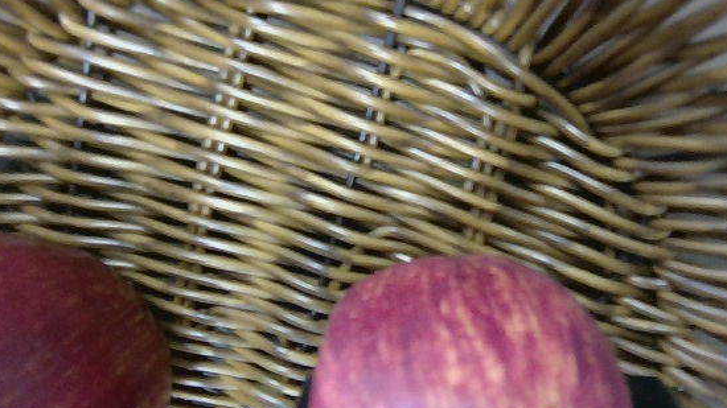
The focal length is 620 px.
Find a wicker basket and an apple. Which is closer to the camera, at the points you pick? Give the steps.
Wicker basket: pixel (270, 94), depth ≈ 16.6 cm
Apple: pixel (469, 395), depth ≈ 10.3 cm
Depths: 10.3 < 16.6
Answer: apple
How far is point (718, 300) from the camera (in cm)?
17.6
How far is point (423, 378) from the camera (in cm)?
10.5
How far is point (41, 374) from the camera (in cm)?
12.8
